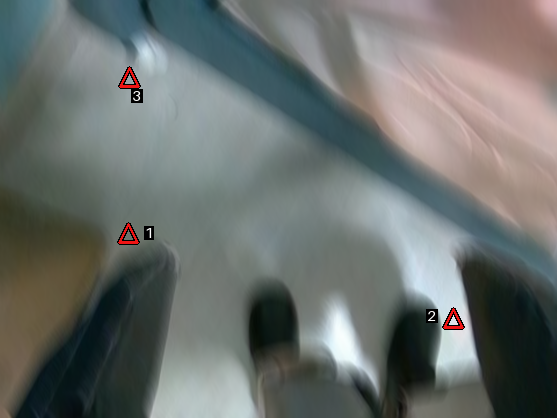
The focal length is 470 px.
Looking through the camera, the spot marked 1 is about sixty-three centimetres away.
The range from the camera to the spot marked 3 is sixty-three centimetres.
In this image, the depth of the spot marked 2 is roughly sixty-five centimetres.
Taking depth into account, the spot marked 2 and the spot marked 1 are forty-six centimetres apart.
